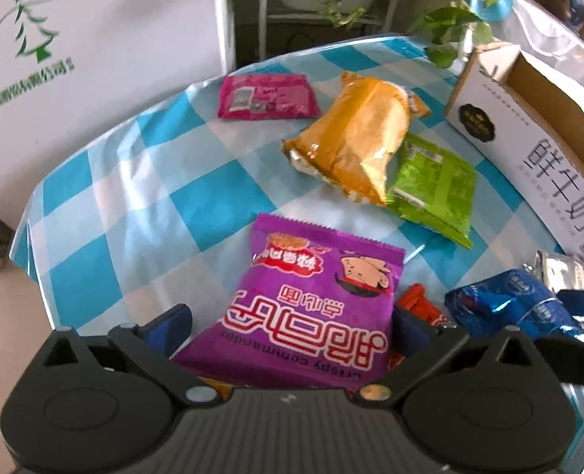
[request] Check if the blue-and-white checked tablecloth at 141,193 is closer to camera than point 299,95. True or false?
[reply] True.
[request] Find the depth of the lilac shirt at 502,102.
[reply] I don't see any lilac shirt in this image.
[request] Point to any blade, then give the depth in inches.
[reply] I don't see any blade in this image.
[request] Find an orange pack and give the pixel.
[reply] 355,142
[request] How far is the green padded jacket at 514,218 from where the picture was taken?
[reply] This photo doesn't show any green padded jacket.
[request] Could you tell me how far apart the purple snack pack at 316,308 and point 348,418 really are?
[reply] 2.8 inches.
